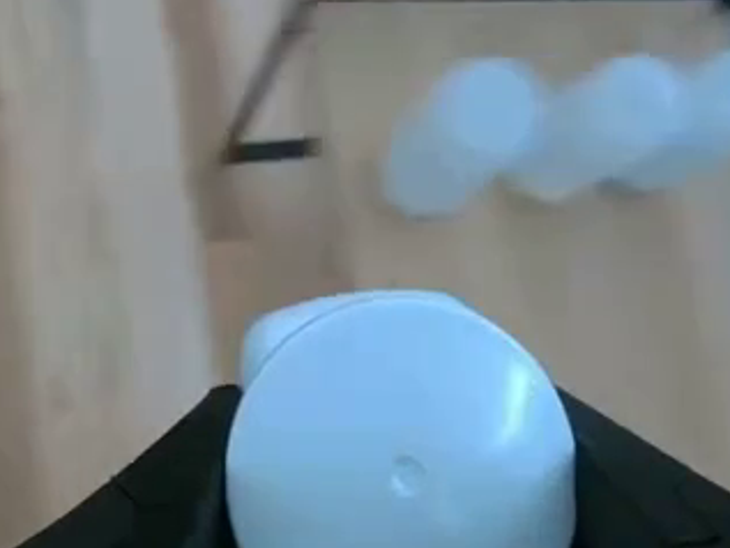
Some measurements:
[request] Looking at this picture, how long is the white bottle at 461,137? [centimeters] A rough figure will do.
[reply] 6
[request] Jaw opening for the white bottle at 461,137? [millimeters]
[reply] 32
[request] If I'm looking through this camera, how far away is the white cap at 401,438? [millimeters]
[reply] 82
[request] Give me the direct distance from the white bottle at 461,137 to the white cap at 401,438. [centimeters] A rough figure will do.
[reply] 15
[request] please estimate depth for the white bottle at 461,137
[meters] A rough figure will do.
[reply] 0.22
